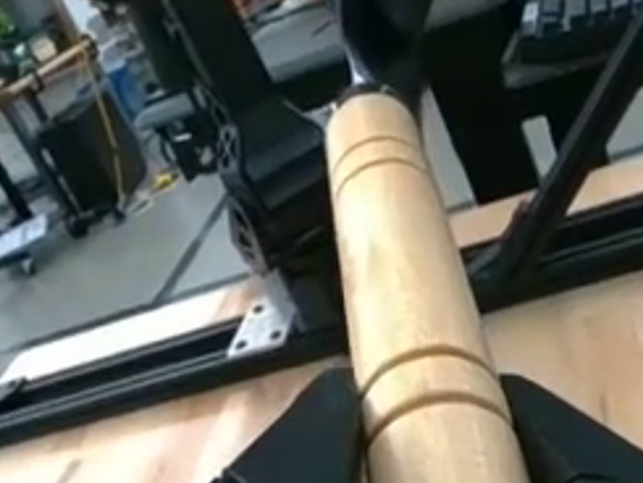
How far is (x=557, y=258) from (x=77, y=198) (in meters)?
4.19

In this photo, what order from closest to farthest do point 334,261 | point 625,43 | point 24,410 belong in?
point 625,43, point 334,261, point 24,410

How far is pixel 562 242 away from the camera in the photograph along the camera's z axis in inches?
23.38

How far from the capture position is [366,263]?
0.11m

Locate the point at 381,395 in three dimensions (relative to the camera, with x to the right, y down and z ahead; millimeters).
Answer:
(6, 16, 89)

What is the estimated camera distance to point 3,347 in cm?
354.5

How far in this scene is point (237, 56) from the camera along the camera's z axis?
0.55 m

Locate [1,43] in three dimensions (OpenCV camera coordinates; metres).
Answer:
(-1.674, -1.038, 4.520)

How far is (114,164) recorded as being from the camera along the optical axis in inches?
179.12

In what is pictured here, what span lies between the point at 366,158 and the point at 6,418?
2.212 ft

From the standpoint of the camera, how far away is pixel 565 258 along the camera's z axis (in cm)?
56.7

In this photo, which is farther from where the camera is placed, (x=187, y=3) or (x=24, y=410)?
(x=24, y=410)

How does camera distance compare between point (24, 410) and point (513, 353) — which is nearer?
point (513, 353)

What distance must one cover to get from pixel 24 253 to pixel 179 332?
12.289 feet

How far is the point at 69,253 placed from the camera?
14.264ft

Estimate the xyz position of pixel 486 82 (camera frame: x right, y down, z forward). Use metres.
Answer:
(0.166, -0.158, 0.847)

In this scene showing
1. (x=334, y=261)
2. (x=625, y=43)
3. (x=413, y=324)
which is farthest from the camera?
(x=334, y=261)

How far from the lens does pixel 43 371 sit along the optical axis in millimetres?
827

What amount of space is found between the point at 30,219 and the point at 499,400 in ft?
15.75

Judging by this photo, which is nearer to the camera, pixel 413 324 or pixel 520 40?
pixel 413 324

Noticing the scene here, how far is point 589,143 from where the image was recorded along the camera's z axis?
532 mm

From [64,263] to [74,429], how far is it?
367.9 cm

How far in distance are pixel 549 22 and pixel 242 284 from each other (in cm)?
38.0
